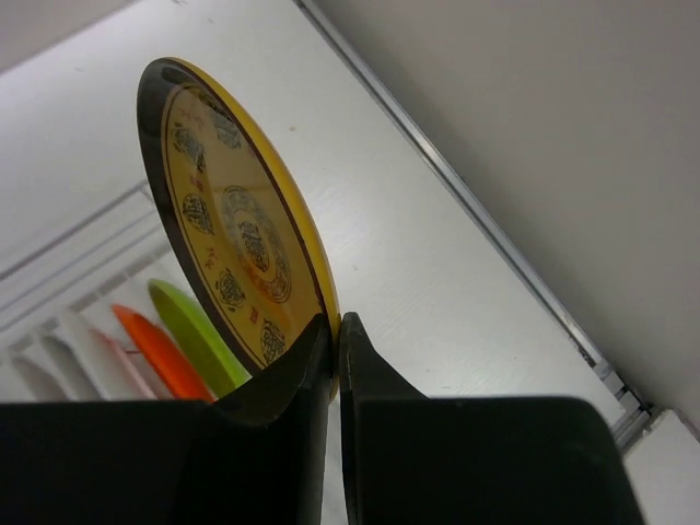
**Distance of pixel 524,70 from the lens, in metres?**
0.371 m

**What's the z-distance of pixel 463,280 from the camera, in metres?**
0.474 m

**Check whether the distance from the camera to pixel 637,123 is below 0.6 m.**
yes

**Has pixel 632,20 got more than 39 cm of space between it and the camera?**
no

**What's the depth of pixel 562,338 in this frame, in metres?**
0.482 m

